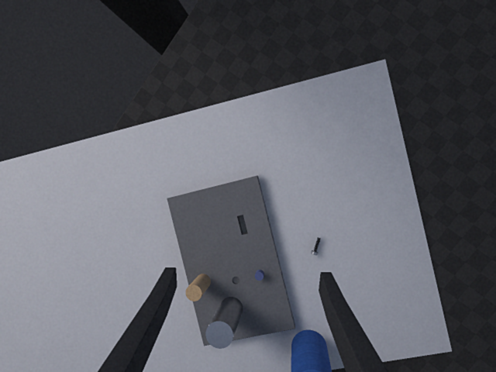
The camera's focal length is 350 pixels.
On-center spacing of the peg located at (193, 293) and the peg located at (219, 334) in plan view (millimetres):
43
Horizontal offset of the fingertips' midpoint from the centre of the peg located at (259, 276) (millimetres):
55
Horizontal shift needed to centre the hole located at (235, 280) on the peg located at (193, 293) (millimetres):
37
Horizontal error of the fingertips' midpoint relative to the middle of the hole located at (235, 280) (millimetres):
73
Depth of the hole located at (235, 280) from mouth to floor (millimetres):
3
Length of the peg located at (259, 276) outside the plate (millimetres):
9
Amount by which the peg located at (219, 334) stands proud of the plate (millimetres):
64
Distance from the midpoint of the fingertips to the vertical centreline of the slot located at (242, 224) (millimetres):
31
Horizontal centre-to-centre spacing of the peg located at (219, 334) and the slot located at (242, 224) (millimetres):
94
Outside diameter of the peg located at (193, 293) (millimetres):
17
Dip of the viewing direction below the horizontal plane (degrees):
82
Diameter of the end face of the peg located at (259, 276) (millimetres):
9
